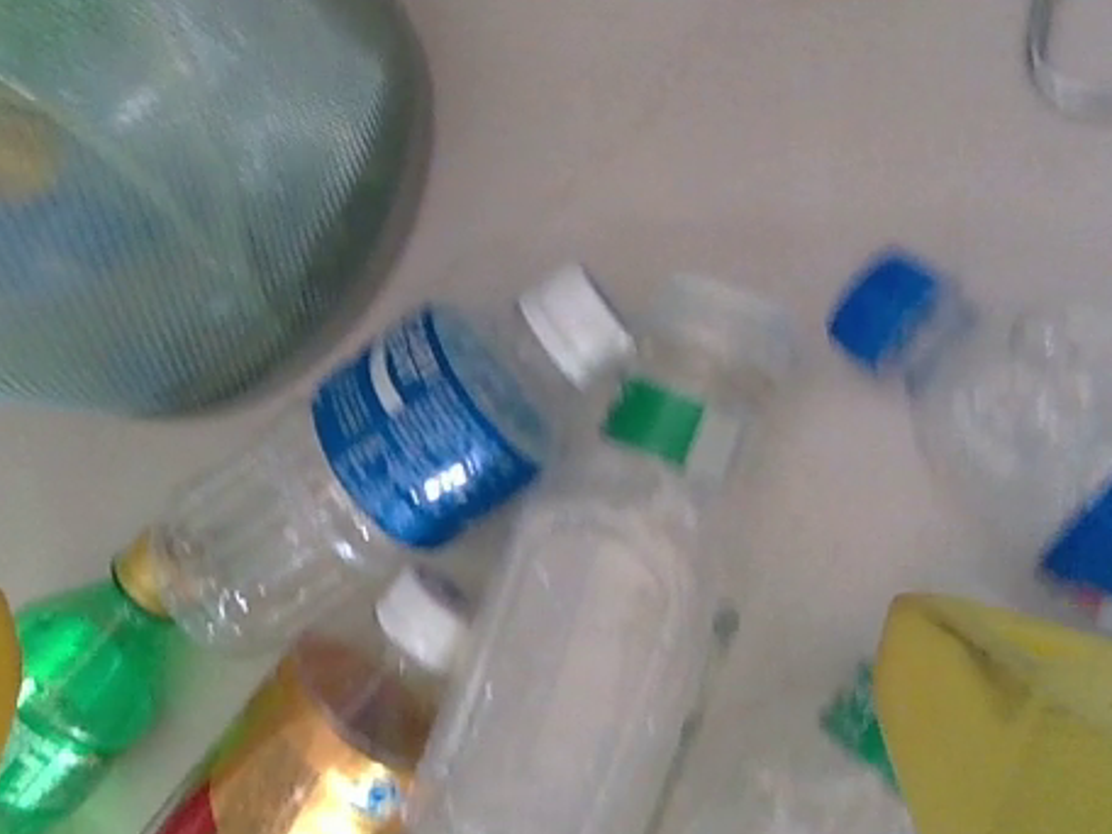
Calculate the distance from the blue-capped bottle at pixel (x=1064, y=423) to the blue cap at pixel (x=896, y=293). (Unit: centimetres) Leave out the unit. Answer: 4.9
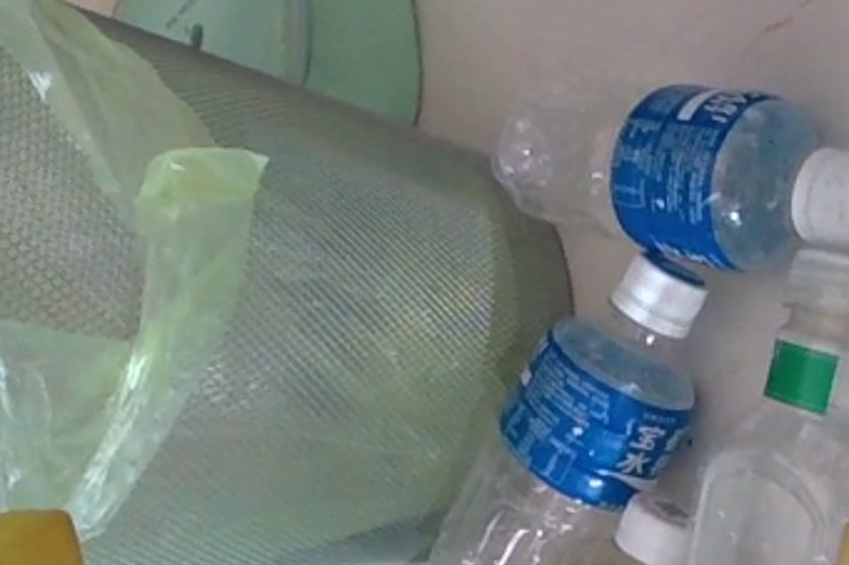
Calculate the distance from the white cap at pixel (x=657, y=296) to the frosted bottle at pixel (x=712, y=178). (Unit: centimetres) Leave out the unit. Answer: 5.2
